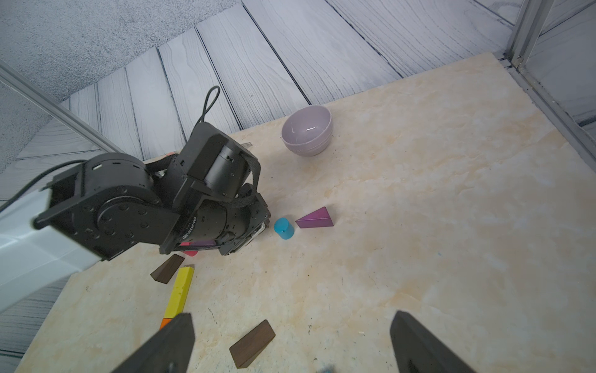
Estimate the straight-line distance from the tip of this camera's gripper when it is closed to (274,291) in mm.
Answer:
269

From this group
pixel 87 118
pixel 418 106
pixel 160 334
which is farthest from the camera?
pixel 87 118

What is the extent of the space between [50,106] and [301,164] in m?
0.732

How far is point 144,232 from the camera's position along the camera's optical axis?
0.631 feet

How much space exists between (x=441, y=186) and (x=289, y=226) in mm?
252

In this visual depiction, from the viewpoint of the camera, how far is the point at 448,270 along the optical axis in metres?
0.272

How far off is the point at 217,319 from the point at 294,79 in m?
0.541

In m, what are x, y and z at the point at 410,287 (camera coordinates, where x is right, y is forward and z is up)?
(0.155, 0.279, -0.111)

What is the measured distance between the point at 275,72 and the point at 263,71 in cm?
3.1

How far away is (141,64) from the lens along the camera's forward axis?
0.549 metres

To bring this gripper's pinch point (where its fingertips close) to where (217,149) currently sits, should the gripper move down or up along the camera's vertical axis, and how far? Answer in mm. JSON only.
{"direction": "up", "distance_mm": 95}

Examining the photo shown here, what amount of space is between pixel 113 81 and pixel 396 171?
29.82 inches

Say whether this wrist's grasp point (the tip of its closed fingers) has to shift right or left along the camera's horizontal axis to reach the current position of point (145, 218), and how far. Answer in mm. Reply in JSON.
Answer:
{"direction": "left", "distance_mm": 133}

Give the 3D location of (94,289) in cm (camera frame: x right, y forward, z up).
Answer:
(-50.2, 52.2, -21.3)

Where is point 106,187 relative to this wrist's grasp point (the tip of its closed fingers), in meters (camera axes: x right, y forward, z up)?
(-0.146, 0.067, 0.059)

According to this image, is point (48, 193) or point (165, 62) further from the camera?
point (165, 62)

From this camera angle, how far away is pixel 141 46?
1.751 feet

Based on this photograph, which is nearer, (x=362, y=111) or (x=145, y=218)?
(x=145, y=218)

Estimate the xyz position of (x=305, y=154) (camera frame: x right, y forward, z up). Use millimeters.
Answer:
(26, 453, 87)

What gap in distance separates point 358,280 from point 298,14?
522 millimetres

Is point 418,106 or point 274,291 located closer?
point 274,291

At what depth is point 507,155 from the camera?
315mm

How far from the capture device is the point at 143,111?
638mm

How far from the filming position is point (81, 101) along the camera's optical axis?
621 mm

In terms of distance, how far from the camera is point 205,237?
0.816 ft

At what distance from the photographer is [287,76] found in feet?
1.808

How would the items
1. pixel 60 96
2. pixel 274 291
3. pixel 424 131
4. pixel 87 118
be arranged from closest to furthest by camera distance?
pixel 274 291, pixel 424 131, pixel 60 96, pixel 87 118
